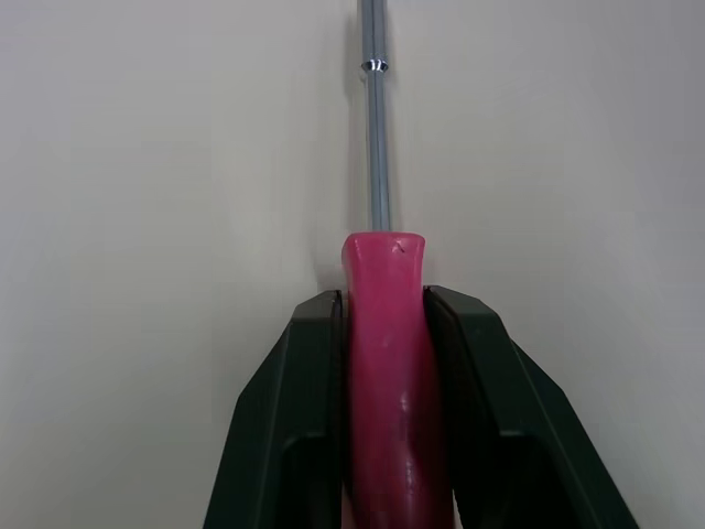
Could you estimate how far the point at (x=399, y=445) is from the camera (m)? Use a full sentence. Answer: Along the camera's viewing axis, the point at (x=399, y=445) is 0.070 meters out.
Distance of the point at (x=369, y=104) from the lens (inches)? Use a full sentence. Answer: From the lens, the point at (x=369, y=104) is about 4.6 inches away.
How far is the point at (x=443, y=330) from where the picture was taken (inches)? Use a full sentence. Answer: In this image, the depth of the point at (x=443, y=330) is roughly 3.1 inches.
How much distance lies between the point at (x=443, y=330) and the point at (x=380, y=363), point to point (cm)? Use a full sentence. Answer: The real-world distance between the point at (x=443, y=330) and the point at (x=380, y=363) is approximately 1.3 centimeters.
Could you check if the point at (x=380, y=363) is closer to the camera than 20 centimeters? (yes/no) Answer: Yes.
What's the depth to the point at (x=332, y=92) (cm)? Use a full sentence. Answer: The point at (x=332, y=92) appears at a camera distance of 13.8 centimeters.
